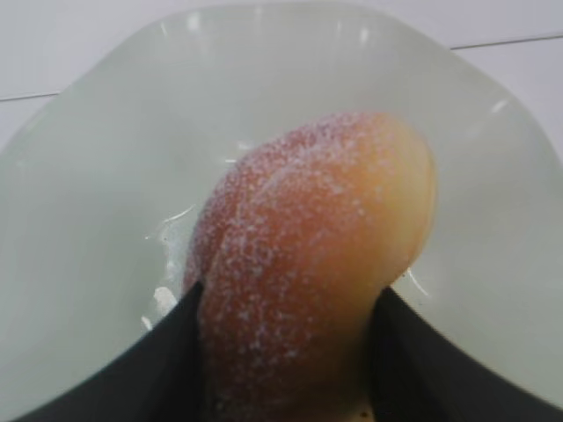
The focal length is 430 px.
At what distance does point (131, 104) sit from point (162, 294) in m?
0.08

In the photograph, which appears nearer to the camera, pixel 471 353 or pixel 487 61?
pixel 471 353

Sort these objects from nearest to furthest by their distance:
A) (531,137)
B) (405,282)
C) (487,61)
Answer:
1. (531,137)
2. (405,282)
3. (487,61)

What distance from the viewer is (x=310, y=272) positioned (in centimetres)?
8.8

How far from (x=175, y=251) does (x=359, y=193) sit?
0.397ft

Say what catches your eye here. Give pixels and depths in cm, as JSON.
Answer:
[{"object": "wavy green plate", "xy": [88, 176], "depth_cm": 16.8}, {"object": "golden bread", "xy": [308, 264], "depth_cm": 8.8}]

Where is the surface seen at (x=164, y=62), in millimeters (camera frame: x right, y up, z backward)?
(-44, 50, -163)

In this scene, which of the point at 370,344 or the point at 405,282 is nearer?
the point at 370,344

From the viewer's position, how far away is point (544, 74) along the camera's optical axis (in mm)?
222

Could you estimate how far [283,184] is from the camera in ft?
0.32

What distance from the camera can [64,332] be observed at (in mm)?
162

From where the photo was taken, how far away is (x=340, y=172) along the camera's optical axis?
96mm

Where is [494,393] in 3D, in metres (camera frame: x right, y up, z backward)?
(0.033, -0.031, -0.068)

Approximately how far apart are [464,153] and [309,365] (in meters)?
0.12

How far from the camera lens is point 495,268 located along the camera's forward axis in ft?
0.57

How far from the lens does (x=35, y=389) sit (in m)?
0.15

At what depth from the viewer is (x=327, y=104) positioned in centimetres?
18.5

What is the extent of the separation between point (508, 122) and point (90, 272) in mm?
171
